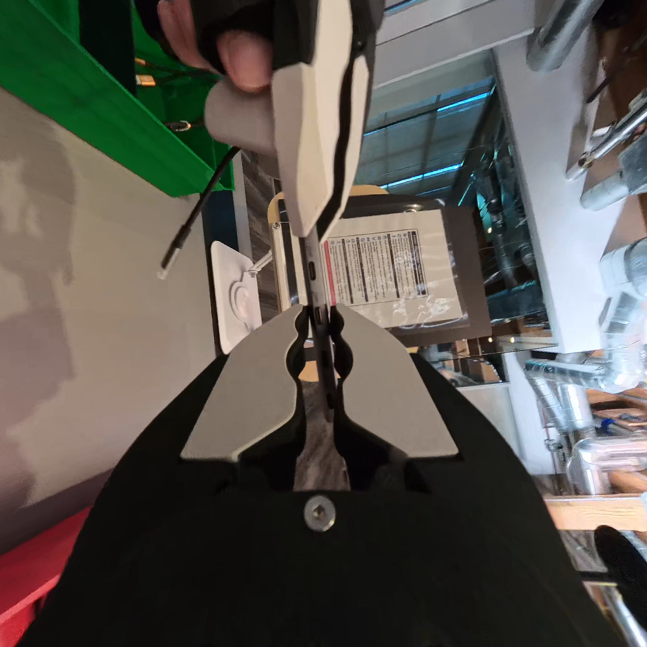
- Estimate how far from the lens the spot at pixel (484, 352) is.
[a] 3.820 metres
[b] 1.012 metres
[c] 0.521 metres
[d] 1.966 metres
- [a] 3.820 metres
- What's the depth of the spot at pixel (569, 455) in this frame?
[a] 5.007 metres
[b] 2.976 metres
[c] 8.426 metres
- [b] 2.976 metres
- What depth does the camera see the spot at pixel (21, 515) at?
[a] 0.078 metres
[b] 0.128 metres
[c] 0.210 metres
[d] 0.345 metres
- [c] 0.210 metres
- Which is closest to the camera between the spot at pixel (1, 641) and the spot at pixel (597, 422)?
[a] the spot at pixel (597, 422)
[b] the spot at pixel (1, 641)
- [b] the spot at pixel (1, 641)
- Estimate the real-world distance between the spot at pixel (21, 515) and the spot at pixel (484, 352).
[a] 7.934 metres
[b] 4.395 metres
- [b] 4.395 metres
- Which is farther out, the spot at pixel (79, 354) or the spot at pixel (348, 334)?
[a] the spot at pixel (79, 354)
[b] the spot at pixel (348, 334)
- [a] the spot at pixel (79, 354)
